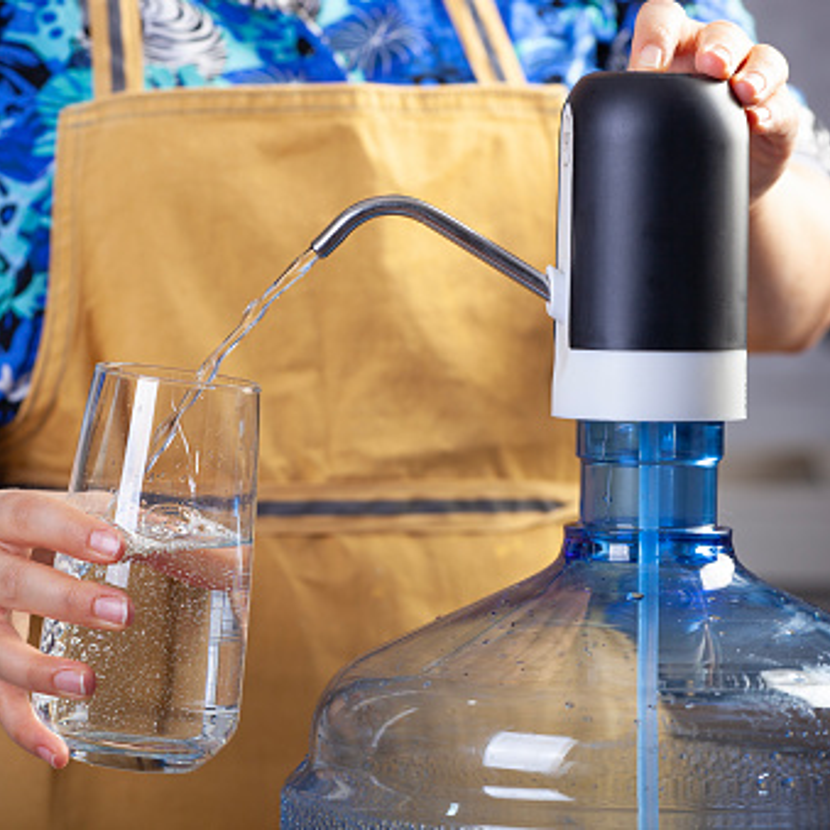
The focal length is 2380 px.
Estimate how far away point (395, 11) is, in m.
1.297
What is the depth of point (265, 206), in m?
1.271
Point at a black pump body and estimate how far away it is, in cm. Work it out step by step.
Pixel: (652, 250)
Edge pixels: (650, 419), (654, 74)
Size in pixels = sqrt((654 - 650)**2 + (419 - 74)**2) = 345 px
True size ~ 11.9 cm
Depth = focal length * true size / size in pixels = 2380 * 11.9 / 345 = 82.1 cm
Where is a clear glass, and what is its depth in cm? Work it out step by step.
Pixel: (162, 571)
Edge pixels: (148, 767), (177, 370)
Size in pixels = sqrt((177 - 148)**2 + (767 - 370)**2) = 398 px
True size ~ 15.6 cm
Depth = focal length * true size / size in pixels = 2380 * 15.6 / 398 = 93.3 cm
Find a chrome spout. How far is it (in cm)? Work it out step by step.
Pixel: (439, 226)
Edge pixels: (341, 214), (547, 277)
Size in pixels = sqrt((547 - 341)**2 + (277 - 214)**2) = 215 px
True size ~ 7.9 cm
Depth = focal length * true size / size in pixels = 2380 * 7.9 / 215 = 87.5 cm
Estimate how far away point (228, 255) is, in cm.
126.9
